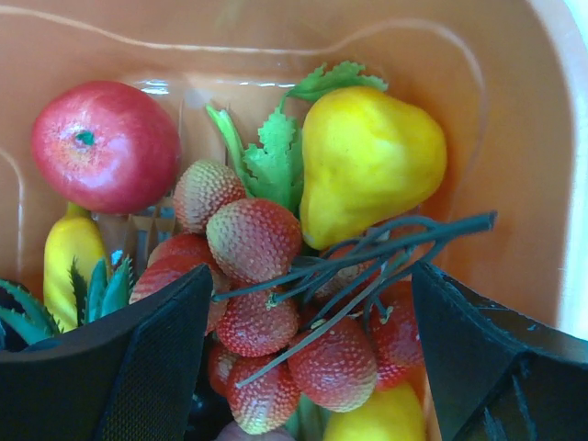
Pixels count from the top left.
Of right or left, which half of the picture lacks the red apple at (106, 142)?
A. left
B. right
B
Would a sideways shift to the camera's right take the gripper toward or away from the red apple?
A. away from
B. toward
A
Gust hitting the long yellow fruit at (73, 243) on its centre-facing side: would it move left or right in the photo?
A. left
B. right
A
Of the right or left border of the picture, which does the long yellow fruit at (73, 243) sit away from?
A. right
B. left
A
